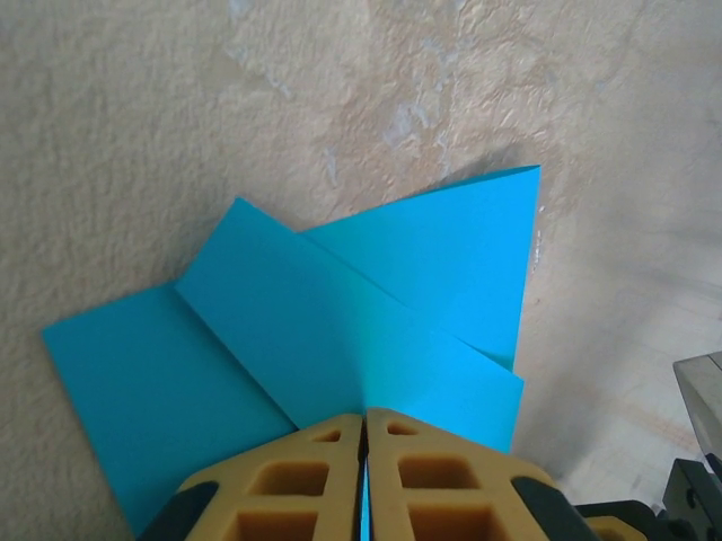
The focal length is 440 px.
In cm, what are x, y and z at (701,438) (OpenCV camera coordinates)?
(11.4, 5.7, 14.3)

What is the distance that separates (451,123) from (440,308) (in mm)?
38

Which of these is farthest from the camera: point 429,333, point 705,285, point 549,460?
point 705,285

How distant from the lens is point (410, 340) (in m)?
0.092

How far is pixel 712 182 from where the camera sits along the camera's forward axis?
0.726 feet

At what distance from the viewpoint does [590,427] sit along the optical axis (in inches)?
8.18

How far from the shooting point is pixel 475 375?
11.3 centimetres

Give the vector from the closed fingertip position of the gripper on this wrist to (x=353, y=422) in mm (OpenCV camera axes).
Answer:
(-1, -5, -10)

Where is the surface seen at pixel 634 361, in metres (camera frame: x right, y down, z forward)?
(0.143, 0.048, 0.223)

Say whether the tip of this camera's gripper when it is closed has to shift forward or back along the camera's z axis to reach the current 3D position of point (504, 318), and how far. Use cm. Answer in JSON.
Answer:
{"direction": "forward", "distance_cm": 1.8}

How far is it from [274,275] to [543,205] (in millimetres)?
82

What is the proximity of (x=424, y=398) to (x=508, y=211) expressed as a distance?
0.153 feet

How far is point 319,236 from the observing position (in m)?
0.072

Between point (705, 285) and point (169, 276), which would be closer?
point (169, 276)

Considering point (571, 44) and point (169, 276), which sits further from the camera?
point (571, 44)

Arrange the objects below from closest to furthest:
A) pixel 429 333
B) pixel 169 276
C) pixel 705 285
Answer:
pixel 169 276 → pixel 429 333 → pixel 705 285

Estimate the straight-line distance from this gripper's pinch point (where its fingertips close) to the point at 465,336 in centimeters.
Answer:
3.3

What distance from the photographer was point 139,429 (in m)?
0.061

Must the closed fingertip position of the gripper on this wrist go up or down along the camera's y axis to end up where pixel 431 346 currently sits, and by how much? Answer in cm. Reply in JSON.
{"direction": "up", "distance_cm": 1.7}

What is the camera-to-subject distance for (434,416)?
0.107 m

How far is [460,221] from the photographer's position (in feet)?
0.293

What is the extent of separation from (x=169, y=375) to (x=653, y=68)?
0.530 ft

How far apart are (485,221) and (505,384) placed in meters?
0.055

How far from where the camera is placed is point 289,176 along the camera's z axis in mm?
66

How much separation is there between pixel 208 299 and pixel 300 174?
2.3 centimetres

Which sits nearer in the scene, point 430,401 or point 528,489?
point 528,489

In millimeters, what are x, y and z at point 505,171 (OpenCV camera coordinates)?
(33, -21, 97)
